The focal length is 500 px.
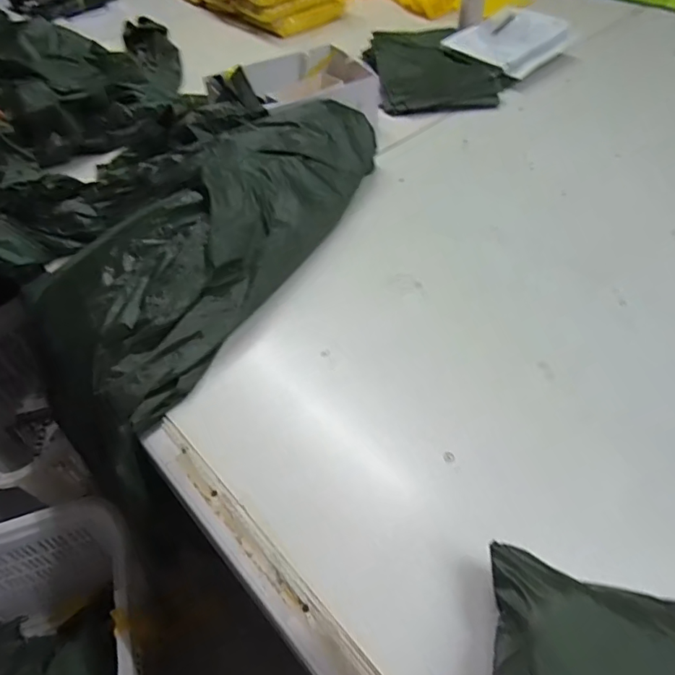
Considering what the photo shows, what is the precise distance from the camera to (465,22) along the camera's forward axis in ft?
4.928

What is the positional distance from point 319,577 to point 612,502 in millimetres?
386

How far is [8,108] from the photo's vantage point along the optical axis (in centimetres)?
139.3

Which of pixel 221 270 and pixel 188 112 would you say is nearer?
pixel 221 270

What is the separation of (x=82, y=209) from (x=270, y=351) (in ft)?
1.669

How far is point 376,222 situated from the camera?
1025 millimetres

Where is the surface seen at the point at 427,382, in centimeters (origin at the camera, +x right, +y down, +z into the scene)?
(13.2, 6.6, 74.1)

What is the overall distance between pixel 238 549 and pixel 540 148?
1066 mm

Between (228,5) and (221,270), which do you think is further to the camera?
(228,5)

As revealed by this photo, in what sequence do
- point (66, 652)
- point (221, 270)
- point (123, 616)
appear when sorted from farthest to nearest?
1. point (66, 652)
2. point (123, 616)
3. point (221, 270)

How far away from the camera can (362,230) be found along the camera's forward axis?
99.3cm

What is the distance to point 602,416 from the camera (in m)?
0.707

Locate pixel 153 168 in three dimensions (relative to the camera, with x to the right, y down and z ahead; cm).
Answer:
(-37.5, -34.5, 102.6)

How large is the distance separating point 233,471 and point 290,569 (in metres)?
0.150

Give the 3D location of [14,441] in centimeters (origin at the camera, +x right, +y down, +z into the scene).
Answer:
(-104.9, 33.6, 163.3)

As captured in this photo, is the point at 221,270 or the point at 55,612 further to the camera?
the point at 55,612

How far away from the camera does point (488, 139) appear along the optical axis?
3.951ft

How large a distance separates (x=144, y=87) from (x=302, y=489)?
46.52 inches

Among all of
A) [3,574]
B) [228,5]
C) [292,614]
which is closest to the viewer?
[292,614]

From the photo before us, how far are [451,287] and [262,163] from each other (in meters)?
0.418

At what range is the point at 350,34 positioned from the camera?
1674mm

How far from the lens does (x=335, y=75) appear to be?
129.3cm

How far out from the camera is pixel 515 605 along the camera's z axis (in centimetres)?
48.3
